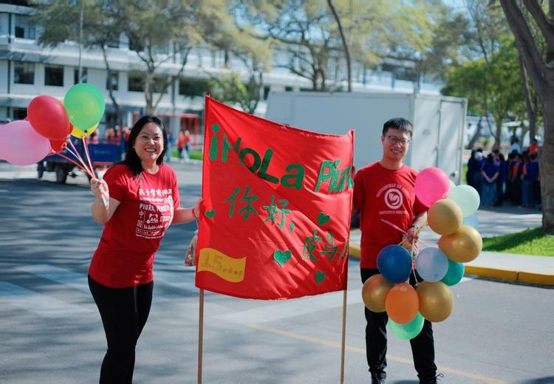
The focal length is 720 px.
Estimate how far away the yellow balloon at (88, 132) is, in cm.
487.9
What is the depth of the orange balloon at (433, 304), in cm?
503.1
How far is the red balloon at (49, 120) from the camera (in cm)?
453.9
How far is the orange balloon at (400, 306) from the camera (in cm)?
494.1
